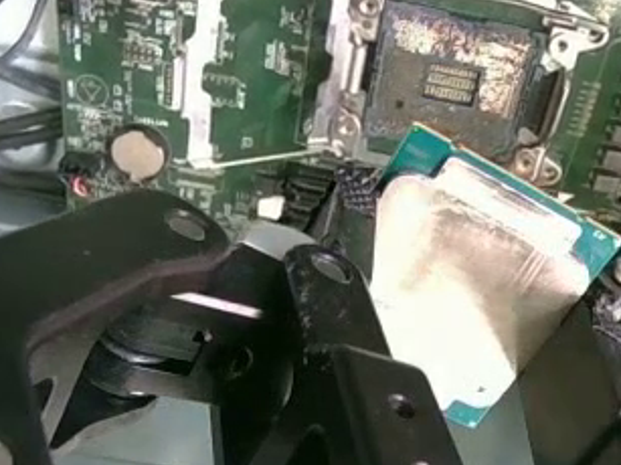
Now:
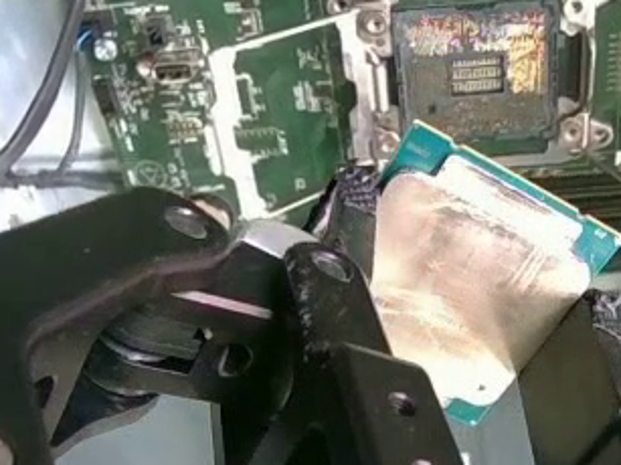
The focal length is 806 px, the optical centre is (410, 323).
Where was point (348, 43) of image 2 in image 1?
[337, 16]
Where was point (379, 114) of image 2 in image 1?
[347, 94]
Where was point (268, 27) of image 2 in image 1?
out of view
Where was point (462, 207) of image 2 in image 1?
[461, 209]
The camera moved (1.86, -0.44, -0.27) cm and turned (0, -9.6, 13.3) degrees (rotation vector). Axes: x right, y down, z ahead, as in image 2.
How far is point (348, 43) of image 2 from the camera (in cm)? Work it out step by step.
In image 1: (337, 16)
Lens distortion: small
With the camera's turn undone = (337, 16) rotated by (0, 9.6, -13.3) degrees = (403, 28)
Parallax in x = 403 - 348 = 55 px
Pixels from centre = 403 - 410 = -7 px
Depth = (focal length * move right - pixels from centre * move ahead) / parallax = (806 * 1.86 - (-7) * (-0.27)) / 55 = (1499.16 - 1.89) / 55 = 1497.27 / 55 = 27.2 cm
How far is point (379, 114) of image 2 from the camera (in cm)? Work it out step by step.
In image 1: (347, 94)
Lens distortion: small
With the camera's turn undone = (347, 94) rotated by (0, 9.6, -13.3) degrees = (430, 100)
Parallax in x = 430 - 379 = 51 px
Pixels from centre = 430 - 410 = 20 px
Depth = (focal length * move right - pixels from centre * move ahead) / parallax = (806 * 1.86 - 20 * (-0.27)) / 51 = (1499.16 - (-5.4)) / 51 = 1504.56 / 51 = 29.5 cm
